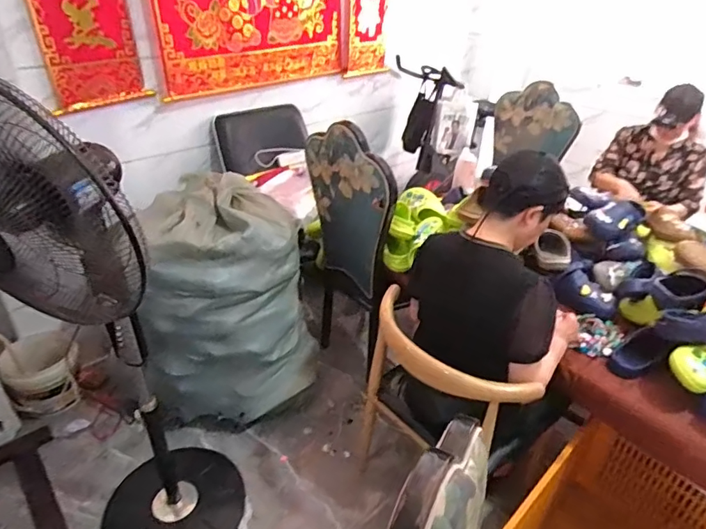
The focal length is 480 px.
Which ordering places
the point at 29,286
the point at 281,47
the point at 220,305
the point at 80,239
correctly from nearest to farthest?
the point at 29,286, the point at 80,239, the point at 220,305, the point at 281,47

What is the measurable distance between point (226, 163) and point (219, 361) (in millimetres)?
1207

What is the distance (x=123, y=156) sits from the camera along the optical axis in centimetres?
212.8

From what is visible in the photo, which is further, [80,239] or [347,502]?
[347,502]

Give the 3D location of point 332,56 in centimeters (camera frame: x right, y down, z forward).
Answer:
(-11.5, -118.0, 275.4)

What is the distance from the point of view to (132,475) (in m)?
1.74

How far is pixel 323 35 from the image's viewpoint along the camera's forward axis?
2.65m

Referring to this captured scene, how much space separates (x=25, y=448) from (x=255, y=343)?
94.5cm

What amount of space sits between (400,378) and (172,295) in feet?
2.50

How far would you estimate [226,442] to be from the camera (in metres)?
1.88

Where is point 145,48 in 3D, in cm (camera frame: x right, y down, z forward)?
(-84.3, -87.8, 200.1)

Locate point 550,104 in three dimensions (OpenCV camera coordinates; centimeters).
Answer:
(107.5, -87.1, 260.4)

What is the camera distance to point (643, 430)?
130.8cm

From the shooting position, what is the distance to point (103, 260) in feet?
3.62

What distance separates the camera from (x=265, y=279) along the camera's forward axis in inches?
64.79

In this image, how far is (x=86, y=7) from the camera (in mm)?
1803

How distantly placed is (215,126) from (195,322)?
1.20m

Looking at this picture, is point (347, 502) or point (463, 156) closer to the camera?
point (347, 502)

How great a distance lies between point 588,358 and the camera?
1.43m

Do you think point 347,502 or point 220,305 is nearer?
point 220,305

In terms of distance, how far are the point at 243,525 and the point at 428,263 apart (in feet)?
3.59

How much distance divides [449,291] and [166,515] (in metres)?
1.21

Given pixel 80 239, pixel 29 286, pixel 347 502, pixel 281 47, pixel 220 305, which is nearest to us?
pixel 29 286
